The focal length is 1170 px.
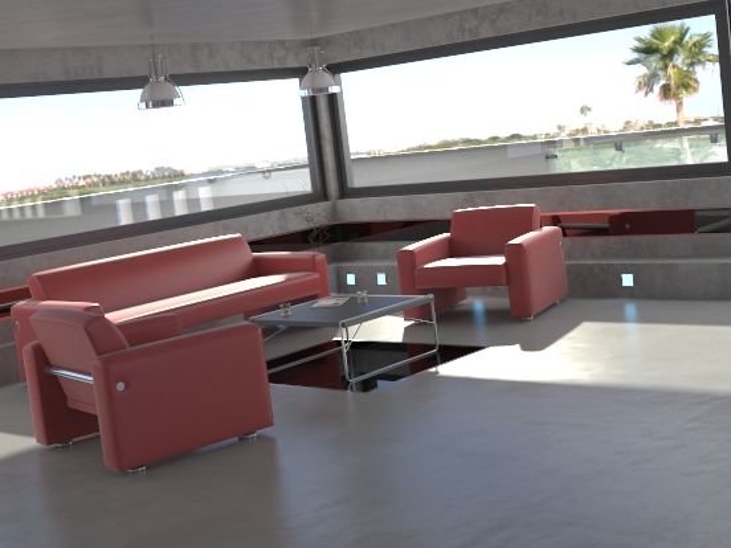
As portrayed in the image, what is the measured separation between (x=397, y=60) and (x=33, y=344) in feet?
20.1

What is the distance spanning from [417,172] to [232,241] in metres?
2.43

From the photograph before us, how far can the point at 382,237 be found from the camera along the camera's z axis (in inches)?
496

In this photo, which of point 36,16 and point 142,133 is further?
point 142,133

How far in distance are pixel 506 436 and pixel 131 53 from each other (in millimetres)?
6204

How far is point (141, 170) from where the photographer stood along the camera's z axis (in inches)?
443

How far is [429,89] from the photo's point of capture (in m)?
12.0

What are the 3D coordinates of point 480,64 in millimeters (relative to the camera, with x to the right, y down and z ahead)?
(1137, -2082, 11564)

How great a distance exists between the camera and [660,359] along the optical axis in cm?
776

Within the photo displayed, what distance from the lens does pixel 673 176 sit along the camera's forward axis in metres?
10.3

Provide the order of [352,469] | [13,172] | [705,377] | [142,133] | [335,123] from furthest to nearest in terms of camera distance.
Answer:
[335,123] → [142,133] → [13,172] → [705,377] → [352,469]

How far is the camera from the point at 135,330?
7.56 meters

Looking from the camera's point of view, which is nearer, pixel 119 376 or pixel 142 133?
pixel 119 376

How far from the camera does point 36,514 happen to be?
601cm

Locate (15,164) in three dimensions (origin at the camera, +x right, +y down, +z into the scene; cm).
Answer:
(-305, -95, 1025)

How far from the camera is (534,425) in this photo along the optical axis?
257 inches

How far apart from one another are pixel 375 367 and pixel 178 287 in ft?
8.02

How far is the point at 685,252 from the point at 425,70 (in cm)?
341

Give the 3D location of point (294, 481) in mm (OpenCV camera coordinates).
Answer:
(-360, 1056, 6039)

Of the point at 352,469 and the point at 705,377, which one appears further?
the point at 705,377

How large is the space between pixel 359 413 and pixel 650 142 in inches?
181

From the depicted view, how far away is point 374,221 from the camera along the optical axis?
12.6 meters

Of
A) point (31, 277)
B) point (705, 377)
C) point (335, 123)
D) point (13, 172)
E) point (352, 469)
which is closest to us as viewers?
point (352, 469)
